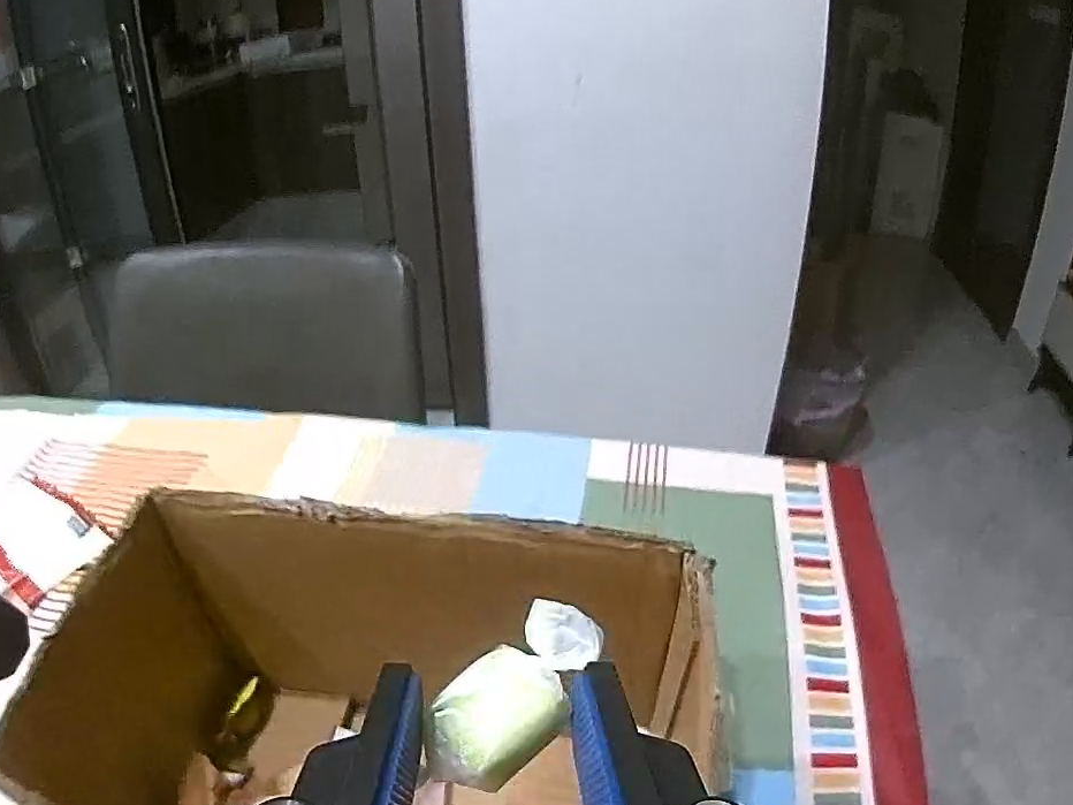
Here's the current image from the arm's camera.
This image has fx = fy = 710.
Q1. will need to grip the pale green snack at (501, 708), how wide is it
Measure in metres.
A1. Just about 0.019 metres.

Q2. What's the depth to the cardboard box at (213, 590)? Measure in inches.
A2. Approximately 12.5 inches.

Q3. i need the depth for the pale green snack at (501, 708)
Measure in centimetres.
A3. 11.7 centimetres.

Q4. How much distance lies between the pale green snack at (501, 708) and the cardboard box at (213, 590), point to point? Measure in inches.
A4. That's roughly 9.6 inches.

